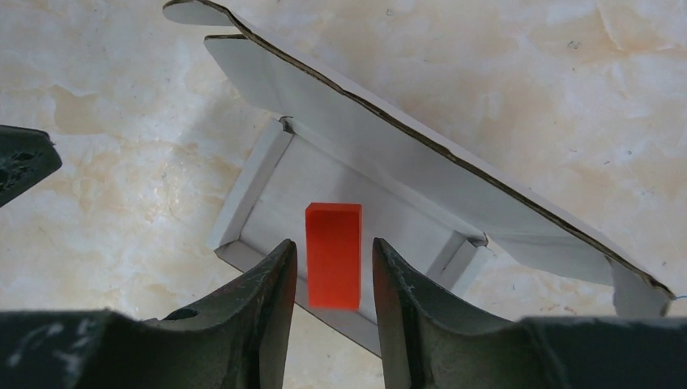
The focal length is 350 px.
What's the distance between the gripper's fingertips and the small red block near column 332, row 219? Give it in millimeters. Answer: 11 mm
